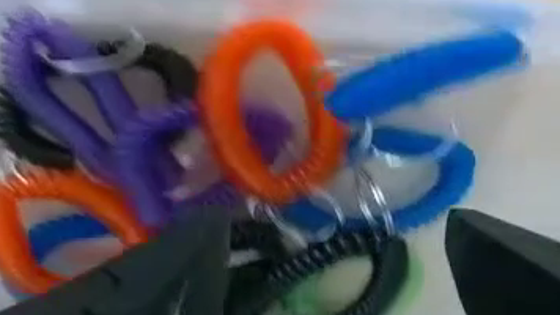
**Which is further into the scene, the surface at column 447, row 298 or the surface at column 175, row 73?**
the surface at column 447, row 298

**Pick the farther one: the surface at column 140, row 293 or the surface at column 309, row 70.**
the surface at column 309, row 70

**I'd like to know which is nearer the camera: the surface at column 445, row 120 or the surface at column 156, row 270.**
the surface at column 156, row 270

**What's the camera's distance to the surface at column 521, row 265? Use inches.**
3.0 inches

**Distance between the surface at column 447, row 298 and the surface at column 156, row 270 please
Use inches.**
5.9 inches

